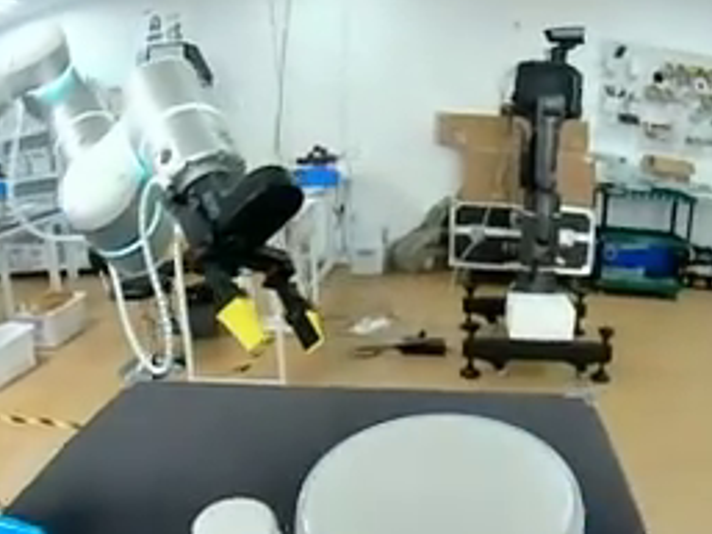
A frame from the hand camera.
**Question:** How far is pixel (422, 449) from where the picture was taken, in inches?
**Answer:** 3.4

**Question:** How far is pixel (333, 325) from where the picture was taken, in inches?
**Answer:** 127.0

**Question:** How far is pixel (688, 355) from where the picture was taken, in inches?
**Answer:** 104.1

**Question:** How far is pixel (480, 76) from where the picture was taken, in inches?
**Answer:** 161.2

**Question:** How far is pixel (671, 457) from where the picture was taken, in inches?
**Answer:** 70.9

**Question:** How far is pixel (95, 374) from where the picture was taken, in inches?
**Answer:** 106.7

